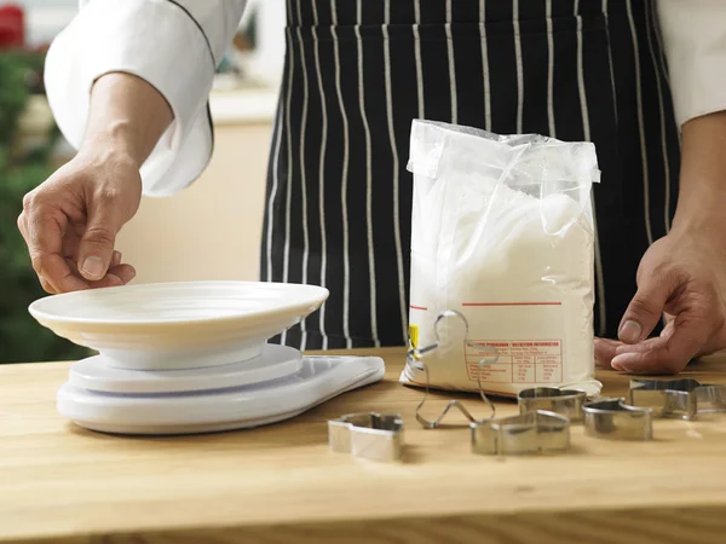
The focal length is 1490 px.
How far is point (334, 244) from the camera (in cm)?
129.2
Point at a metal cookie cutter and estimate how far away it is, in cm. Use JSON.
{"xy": [421, 365], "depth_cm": 97.2}
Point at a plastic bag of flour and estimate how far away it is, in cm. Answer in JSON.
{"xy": [502, 259], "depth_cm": 93.8}
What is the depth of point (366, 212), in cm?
127.3
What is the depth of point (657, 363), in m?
1.04
